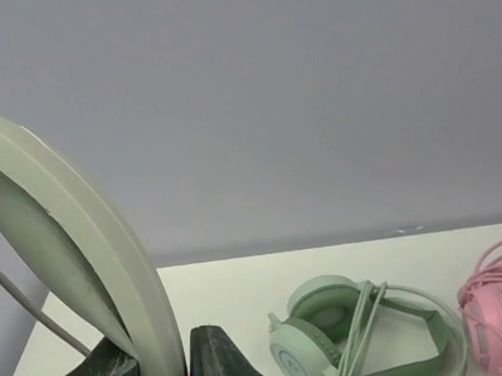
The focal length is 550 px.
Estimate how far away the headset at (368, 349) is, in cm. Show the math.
True span ≈ 23.2 cm
Opposite edges: (270, 333), (464, 365)
Span in pixels = √((464 - 270)² + (365 - 333)²) = 197 px
Distance = focal length · true span / span in pixels = 550 · 23.2 / 197 = 64.8 cm
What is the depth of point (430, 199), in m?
0.755
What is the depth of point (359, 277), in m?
0.800
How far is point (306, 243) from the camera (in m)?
0.886
